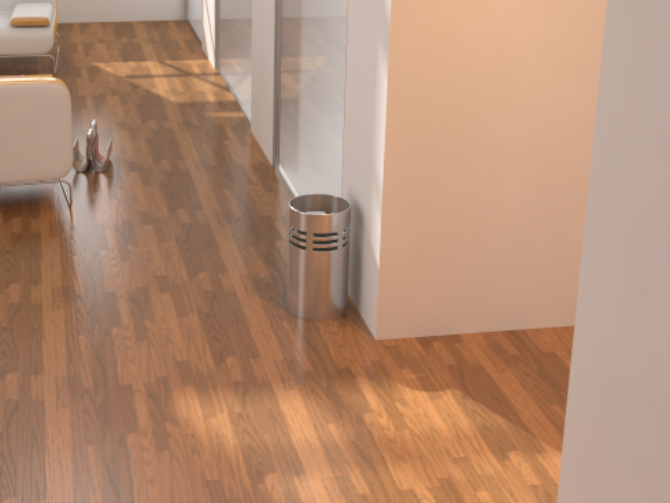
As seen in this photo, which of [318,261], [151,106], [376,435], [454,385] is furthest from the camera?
[151,106]

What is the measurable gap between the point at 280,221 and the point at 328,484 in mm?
2266

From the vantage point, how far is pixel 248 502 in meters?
3.71

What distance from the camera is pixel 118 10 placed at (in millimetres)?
10141

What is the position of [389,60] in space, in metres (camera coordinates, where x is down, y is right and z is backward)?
(-0.68, 0.20, -4.33)

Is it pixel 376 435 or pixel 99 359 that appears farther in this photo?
pixel 99 359

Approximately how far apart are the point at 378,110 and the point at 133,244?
160 centimetres

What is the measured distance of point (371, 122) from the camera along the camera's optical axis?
15.1 ft

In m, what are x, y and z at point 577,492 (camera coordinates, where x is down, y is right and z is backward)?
(0.57, 0.58, -3.00)

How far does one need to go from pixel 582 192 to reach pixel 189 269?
5.65 ft

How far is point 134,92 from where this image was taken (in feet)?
26.4

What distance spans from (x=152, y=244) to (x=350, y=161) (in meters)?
1.13

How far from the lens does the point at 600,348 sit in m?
2.82

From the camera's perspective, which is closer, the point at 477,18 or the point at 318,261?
the point at 477,18

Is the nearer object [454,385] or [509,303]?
[454,385]

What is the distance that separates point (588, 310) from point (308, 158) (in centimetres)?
310

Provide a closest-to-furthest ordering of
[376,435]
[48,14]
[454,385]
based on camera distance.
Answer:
[376,435] → [454,385] → [48,14]

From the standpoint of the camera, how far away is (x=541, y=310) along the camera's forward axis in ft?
16.0

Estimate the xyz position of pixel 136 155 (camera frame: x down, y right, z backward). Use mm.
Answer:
(-540, -1120, -6782)

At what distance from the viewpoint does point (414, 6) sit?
14.0 feet

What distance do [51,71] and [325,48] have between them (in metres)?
3.74

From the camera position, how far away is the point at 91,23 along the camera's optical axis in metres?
10.1

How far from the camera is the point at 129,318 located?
15.9 ft
